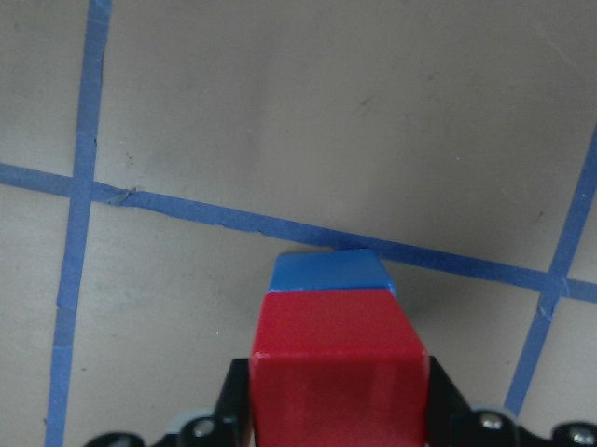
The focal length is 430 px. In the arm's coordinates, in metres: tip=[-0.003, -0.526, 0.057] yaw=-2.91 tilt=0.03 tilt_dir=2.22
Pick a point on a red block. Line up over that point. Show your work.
Red block: at (340, 360)
Going straight down, the gripper lands at: (332, 380)
Gap right in the image ≈ 0.000 m
Gap up in the image ≈ 0.023 m
Image right, in the arm's axes = (cos(yaw), sin(yaw)) = (cos(-2.91), sin(-2.91)) = (-0.973, -0.230)
Image up, in the arm's axes = (-sin(yaw), cos(yaw)) = (0.230, -0.973)
Move = gap right × image right + gap up × image up = 0.000 × (-0.973, -0.230) + 0.023 × (0.230, -0.973) = (0.005, -0.022) m
New position = tip + move = (-0.003, -0.526) + (0.005, -0.022) = (0.002, -0.548) m
Distance to move = √(0.005² + (-0.022)²) = 0.023 m
Lined up already (within 0.02 m)? 0.023 ≥ 0.02, so no
